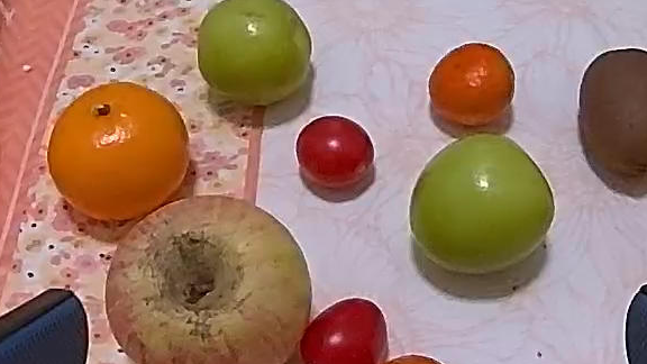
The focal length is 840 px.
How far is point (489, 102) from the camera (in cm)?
37.2
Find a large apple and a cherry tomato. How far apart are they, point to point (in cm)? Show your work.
Large apple: at (204, 300), depth ≈ 27.6 cm
Cherry tomato: at (336, 154), depth ≈ 35.5 cm
Gap across the image ≈ 6.2 cm
Depth gap = 35.5 − 27.6 = 7.9 cm
Straight-line distance = √(gap across the image² + depth gap²) = √(6.2² + 7.9²) = 10.0 cm
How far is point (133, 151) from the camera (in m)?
0.335
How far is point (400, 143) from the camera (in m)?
0.385
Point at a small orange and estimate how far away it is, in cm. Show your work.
Pixel: (118, 154)
Edges: (47, 151), (188, 151)
Apparent span = 188 − 47 = 141 px
Real span ≈ 6.0 cm
Depth = focal length × real span / apparent span = 840 × 6.0 / 141 = 35.7 cm
